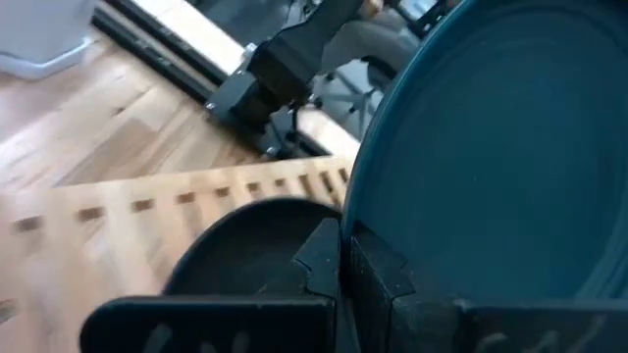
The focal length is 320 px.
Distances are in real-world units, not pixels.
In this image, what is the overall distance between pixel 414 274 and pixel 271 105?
16.39 inches

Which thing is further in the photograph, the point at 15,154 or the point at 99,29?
the point at 99,29

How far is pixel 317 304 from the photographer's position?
0.034 meters

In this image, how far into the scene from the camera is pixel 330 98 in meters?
2.096

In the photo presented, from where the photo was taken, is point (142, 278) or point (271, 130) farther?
point (271, 130)

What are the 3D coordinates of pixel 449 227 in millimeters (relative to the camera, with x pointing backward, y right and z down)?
(-127, 54, 20)

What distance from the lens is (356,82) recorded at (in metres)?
2.022

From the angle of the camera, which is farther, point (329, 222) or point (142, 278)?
point (142, 278)

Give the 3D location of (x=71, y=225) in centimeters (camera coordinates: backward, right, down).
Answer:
(-16.6, -13.0, 2.4)

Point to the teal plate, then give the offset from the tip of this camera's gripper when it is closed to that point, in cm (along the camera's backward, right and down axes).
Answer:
(491, 166), offset (-1.8, 6.1, -2.4)

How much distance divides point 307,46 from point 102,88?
0.265 meters

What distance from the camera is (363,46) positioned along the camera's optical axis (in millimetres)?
1614

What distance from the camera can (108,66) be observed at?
419 mm

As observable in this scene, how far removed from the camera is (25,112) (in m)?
0.334

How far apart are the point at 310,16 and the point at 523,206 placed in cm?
33.9

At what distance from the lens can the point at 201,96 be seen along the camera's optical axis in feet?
1.558

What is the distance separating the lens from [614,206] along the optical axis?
0.152m

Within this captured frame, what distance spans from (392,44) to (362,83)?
0.463 m
